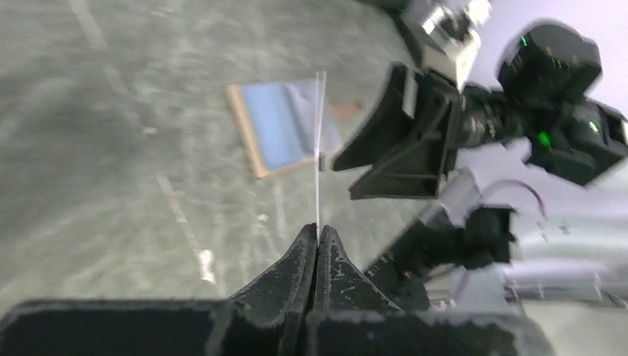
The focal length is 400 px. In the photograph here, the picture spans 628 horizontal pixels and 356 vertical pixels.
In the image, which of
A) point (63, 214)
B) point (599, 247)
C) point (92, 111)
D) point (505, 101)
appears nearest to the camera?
point (63, 214)

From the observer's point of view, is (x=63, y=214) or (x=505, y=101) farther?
(x=505, y=101)

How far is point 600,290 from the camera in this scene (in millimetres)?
749

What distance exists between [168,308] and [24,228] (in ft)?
1.038

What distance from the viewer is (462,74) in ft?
1.096

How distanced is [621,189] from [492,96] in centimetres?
18.3

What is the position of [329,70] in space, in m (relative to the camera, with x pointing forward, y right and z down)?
(0.582, 0.023, -0.158)

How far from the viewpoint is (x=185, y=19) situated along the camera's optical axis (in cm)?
42.4

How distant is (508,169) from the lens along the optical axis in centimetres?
81.1

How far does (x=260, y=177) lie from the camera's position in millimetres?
447

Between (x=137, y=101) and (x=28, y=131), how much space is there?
0.293 feet

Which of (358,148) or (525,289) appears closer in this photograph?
(358,148)

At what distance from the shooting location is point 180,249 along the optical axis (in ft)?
1.187

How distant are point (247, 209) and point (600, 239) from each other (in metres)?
0.442

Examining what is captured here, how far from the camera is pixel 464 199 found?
2.678 ft

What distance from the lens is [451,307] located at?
2.196 feet

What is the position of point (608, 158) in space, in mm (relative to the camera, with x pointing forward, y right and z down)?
(359, 282, -19)

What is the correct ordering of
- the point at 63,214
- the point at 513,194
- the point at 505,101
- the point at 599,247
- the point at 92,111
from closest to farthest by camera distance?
the point at 63,214
the point at 92,111
the point at 505,101
the point at 599,247
the point at 513,194

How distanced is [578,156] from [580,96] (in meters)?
0.055

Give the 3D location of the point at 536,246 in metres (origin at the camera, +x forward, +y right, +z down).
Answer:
(0.514, 0.303, 0.093)

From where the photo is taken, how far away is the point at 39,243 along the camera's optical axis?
29.0cm

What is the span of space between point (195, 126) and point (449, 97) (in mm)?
245
